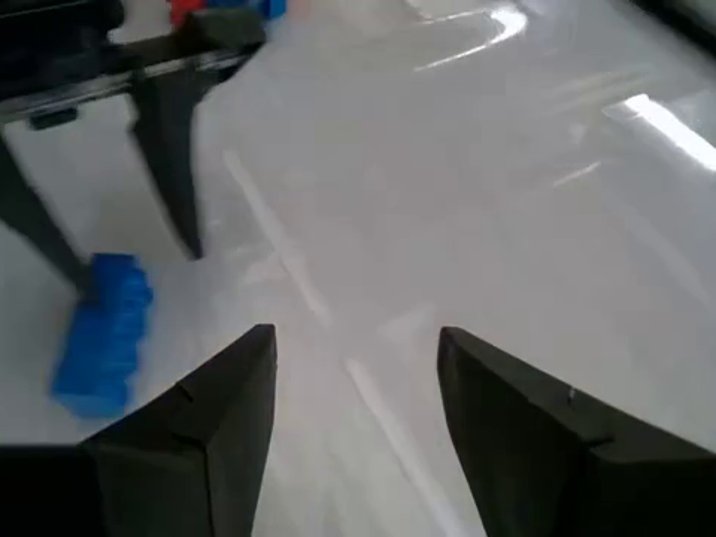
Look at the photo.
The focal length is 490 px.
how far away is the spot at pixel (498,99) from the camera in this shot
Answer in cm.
36.1
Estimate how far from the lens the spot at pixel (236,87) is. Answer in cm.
32.9
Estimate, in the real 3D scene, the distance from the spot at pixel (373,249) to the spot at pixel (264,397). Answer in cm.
18.9
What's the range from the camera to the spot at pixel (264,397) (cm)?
8.8
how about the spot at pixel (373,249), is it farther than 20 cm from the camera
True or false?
true
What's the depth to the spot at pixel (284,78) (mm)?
341
